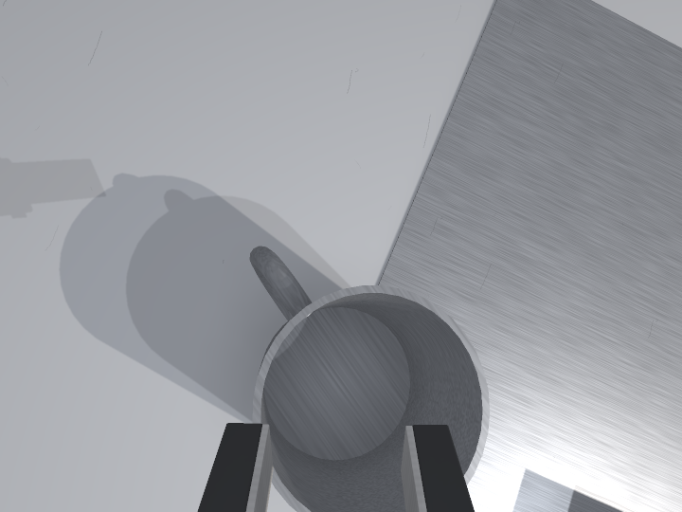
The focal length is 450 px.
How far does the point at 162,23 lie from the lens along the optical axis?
0.286 metres

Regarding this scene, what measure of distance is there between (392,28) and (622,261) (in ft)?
0.733

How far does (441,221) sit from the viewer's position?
11.43 inches

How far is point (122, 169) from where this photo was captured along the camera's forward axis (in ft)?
0.874

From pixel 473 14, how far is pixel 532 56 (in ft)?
0.171

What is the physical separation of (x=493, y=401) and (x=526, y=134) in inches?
7.09

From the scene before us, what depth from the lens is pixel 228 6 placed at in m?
0.295

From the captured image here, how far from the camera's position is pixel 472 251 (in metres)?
0.290

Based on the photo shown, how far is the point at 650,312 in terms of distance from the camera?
0.992 ft

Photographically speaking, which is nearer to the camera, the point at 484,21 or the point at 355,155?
the point at 355,155

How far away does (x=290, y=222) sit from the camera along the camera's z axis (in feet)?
0.908

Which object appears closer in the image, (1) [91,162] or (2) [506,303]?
(1) [91,162]

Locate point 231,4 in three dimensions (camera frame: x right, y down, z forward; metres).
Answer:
(-0.072, -0.165, 0.296)

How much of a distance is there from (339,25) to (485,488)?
30.8 cm

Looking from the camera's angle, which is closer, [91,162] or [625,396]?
[91,162]

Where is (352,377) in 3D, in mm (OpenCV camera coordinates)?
(7, 70, 260)

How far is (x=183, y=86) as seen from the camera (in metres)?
0.281
